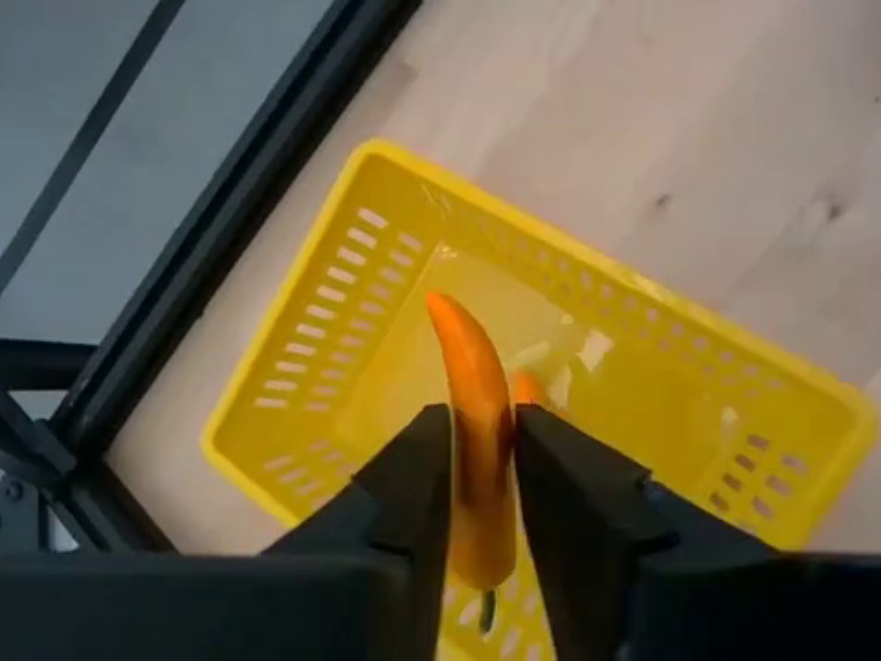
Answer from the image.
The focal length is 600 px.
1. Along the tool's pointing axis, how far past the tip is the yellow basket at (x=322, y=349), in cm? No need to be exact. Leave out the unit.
10
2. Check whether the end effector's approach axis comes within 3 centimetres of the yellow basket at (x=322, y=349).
no
